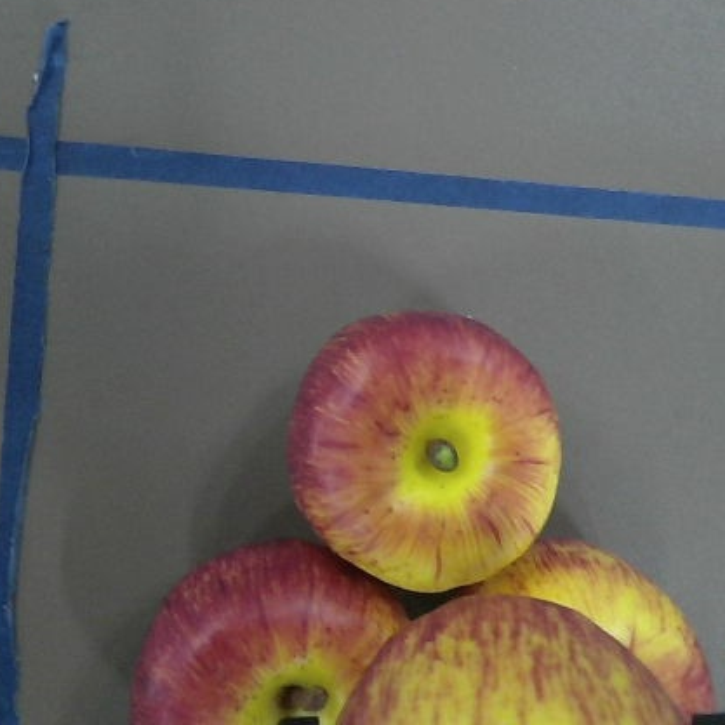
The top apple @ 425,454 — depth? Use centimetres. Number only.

18.8

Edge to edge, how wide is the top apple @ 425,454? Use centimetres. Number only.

6.4

